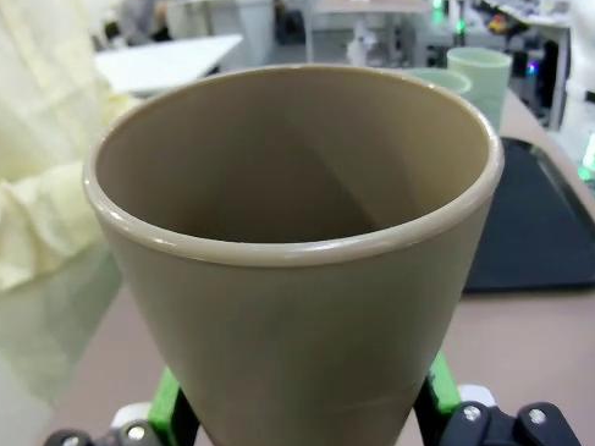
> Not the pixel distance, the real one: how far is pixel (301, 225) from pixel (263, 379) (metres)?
0.071
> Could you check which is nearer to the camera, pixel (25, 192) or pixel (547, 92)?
pixel (25, 192)
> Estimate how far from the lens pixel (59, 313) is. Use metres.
0.550
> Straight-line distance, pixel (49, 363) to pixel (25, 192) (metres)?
0.296
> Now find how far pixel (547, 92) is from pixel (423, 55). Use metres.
1.110
